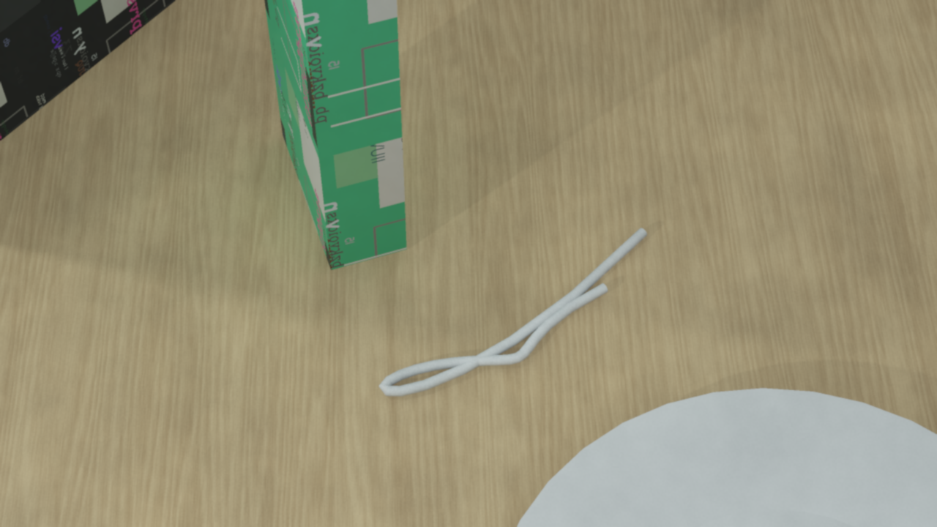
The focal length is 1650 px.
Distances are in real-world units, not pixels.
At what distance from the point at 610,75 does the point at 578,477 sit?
23.4cm

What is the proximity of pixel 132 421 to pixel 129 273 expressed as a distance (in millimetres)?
78

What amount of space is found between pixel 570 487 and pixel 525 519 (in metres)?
0.024

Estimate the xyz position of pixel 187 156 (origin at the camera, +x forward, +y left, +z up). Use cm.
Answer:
(79.5, 13.6, 5.2)

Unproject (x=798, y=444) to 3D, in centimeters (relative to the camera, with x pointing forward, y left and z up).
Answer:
(69.6, -13.9, -7.7)

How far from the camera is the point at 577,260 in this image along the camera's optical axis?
763mm

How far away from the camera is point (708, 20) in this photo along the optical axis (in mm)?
849

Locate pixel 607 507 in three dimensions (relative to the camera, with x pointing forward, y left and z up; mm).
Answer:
(679, -57, -101)

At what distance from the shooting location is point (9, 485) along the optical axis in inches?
27.36

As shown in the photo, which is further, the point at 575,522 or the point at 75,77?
the point at 75,77

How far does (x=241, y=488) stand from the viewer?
2.280ft

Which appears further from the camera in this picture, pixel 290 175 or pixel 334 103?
pixel 290 175

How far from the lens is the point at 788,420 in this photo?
701 mm

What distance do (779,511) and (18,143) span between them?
40.0 cm

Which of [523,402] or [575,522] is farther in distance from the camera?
[523,402]

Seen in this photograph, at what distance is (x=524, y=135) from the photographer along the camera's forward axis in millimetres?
804

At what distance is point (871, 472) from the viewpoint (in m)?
0.689

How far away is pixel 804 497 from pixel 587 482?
91mm

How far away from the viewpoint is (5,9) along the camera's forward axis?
751 millimetres

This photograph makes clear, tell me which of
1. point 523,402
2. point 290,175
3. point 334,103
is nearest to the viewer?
point 334,103

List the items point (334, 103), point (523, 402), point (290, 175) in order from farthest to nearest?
1. point (290, 175)
2. point (523, 402)
3. point (334, 103)

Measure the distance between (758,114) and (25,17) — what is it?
0.354 meters

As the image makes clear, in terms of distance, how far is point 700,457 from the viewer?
2.272 feet
